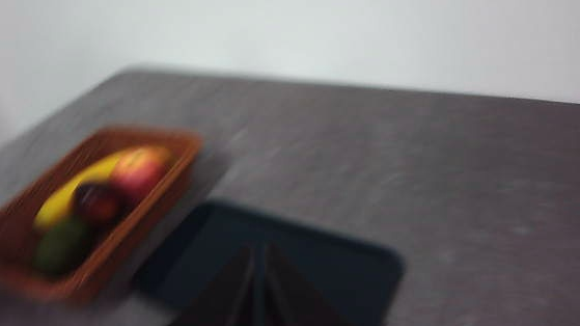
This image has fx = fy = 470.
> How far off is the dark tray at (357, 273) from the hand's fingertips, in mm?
394
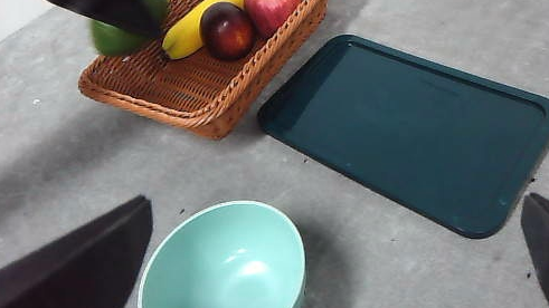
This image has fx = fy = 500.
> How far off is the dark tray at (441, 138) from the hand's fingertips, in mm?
360
